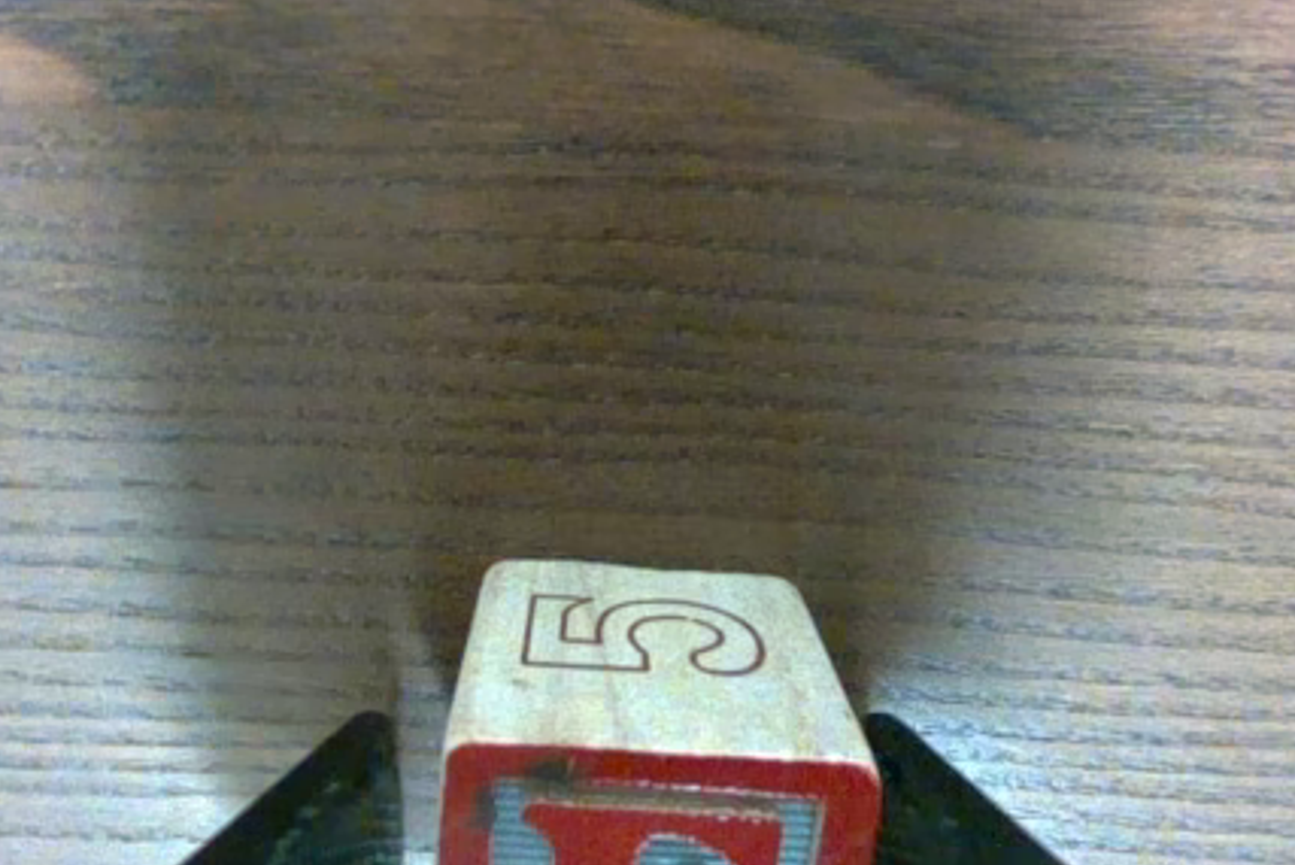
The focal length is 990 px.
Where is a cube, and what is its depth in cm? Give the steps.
Pixel: (659, 781)
Endpoints: (444, 764), (871, 764)
Apparent size = 871 - 444 = 427 px
Physical size ≈ 2.9 cm
Depth = focal length × physical size / apparent size = 990 × 2.9 / 427 = 6.7 cm
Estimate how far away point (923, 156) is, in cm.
8.6
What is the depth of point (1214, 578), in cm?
9.6
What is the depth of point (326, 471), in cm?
9.3
